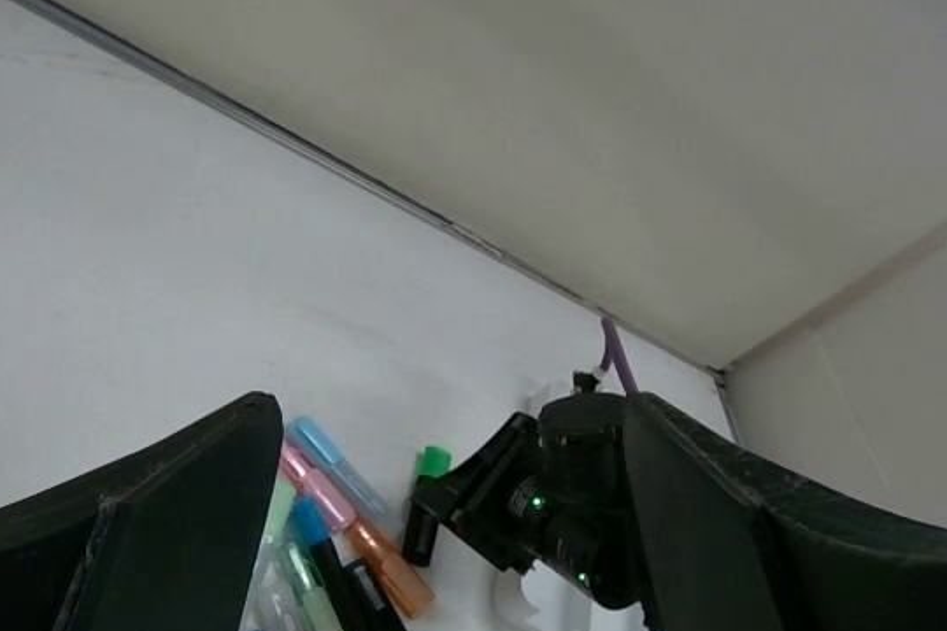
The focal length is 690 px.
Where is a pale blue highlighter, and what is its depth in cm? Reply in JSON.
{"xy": [306, 435], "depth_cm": 51.3}
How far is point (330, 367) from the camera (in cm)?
58.5
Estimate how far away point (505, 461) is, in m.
0.478
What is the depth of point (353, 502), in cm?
51.9
